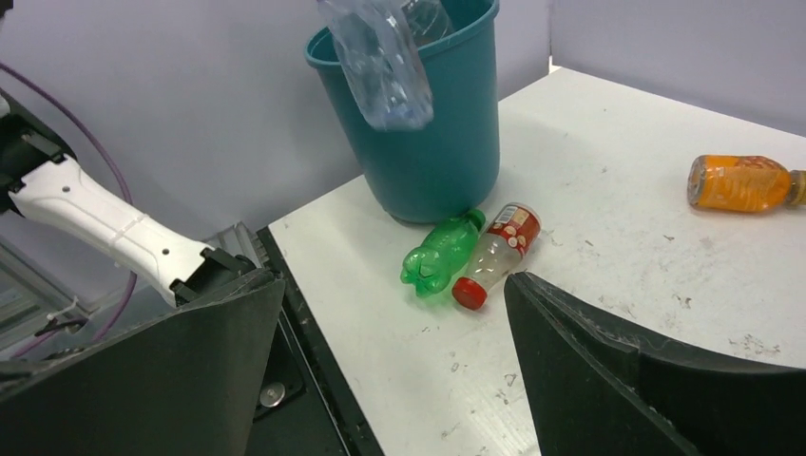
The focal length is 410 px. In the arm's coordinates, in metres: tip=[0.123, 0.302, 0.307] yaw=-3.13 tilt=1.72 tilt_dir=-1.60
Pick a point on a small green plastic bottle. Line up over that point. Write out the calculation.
Small green plastic bottle: at (438, 255)
Going straight down, the gripper lands: below the image
Error right in the image ~ -0.013 m
Error up in the image ~ 0.253 m
Image right, in the arm's axes = (cos(yaw), sin(yaw)) = (cos(-3.13), sin(-3.13)) = (-1.000, -0.012)
Image up, in the arm's axes = (-sin(yaw), cos(yaw)) = (0.012, -1.000)
Move = error right * image right + error up * image up = -0.013 * (-1.000, -0.012) + 0.253 * (0.012, -1.000) = (0.016, -0.253) m
Goal = tip + move = (0.123, 0.302) + (0.016, -0.253) = (0.139, 0.049) m
Distance to move = sqrt(0.016**2 + (-0.253)**2) = 0.254 m
Lined up before the move (within 0.02 m)? 0.254 >= 0.02, so no
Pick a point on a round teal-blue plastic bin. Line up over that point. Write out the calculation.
Round teal-blue plastic bin: at (437, 161)
Going straight down, the gripper lands: below the image
Error right in the image ~ 0.006 m
Error up in the image ~ 0.342 m
Image right, in the arm's axes = (cos(yaw), sin(yaw)) = (cos(-3.13), sin(-3.13)) = (-1.000, -0.012)
Image up, in the arm's axes = (-sin(yaw), cos(yaw)) = (0.012, -1.000)
Move = error right * image right + error up * image up = 0.006 * (-1.000, -0.012) + 0.342 * (0.012, -1.000) = (-0.002, -0.342) m
Goal = tip + move = (0.123, 0.302) + (-0.002, -0.342) = (0.121, -0.040) m
Distance to move = sqrt((-0.002)**2 + (-0.342)**2) = 0.342 m
Lined up before the move (within 0.02 m)? 0.342 >= 0.02, so no
